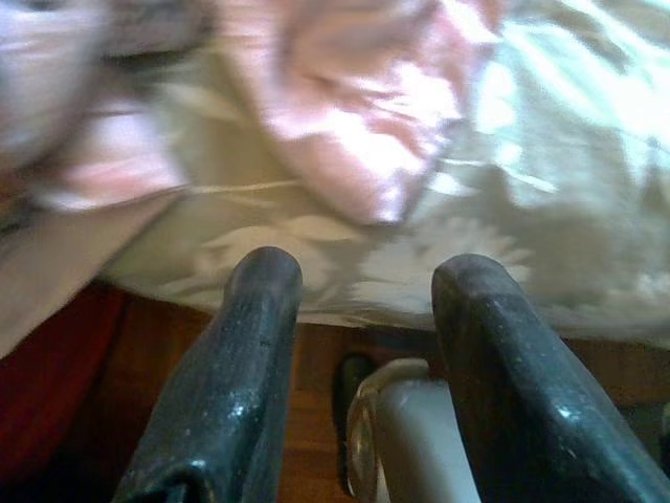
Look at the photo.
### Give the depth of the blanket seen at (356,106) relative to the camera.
Approximately 7.6in

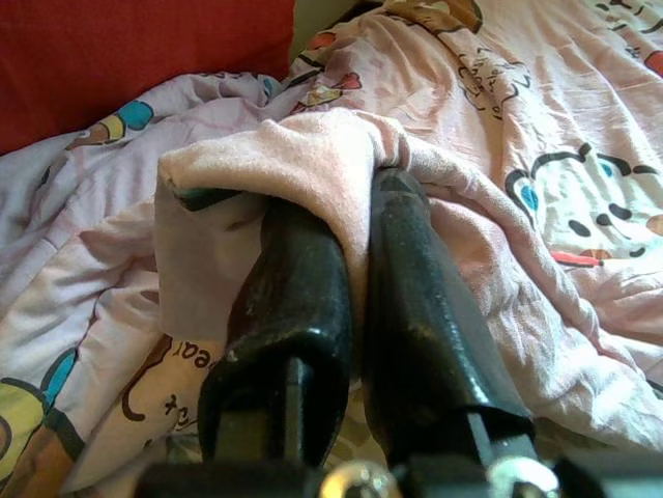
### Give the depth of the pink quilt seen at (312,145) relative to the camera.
Approximately 2.8in

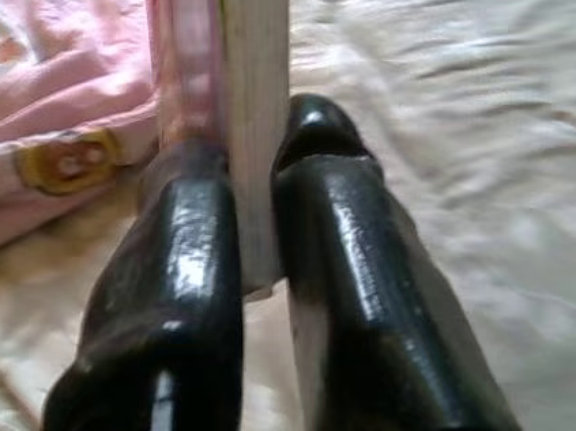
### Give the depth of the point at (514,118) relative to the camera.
Approximately 17.6in

